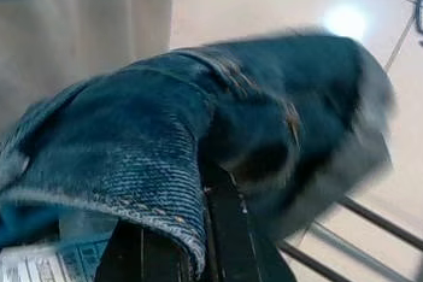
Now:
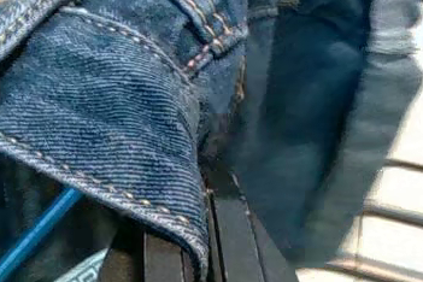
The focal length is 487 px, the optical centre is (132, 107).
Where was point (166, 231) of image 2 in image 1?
moved
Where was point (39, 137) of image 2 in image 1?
moved
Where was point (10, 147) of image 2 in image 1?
moved
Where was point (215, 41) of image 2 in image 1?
moved
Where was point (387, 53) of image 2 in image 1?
moved
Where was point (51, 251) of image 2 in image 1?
out of view
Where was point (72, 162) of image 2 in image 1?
moved
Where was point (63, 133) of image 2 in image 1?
moved
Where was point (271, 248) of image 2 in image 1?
on the gripper
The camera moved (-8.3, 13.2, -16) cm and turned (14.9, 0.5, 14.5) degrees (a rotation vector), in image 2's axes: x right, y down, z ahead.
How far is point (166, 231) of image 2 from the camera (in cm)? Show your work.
In image 1: it moved, so can't triangulate
Estimated depth ≈ 7.5 cm
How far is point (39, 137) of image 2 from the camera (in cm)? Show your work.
In image 1: it moved, so can't triangulate
Estimated depth ≈ 8.1 cm
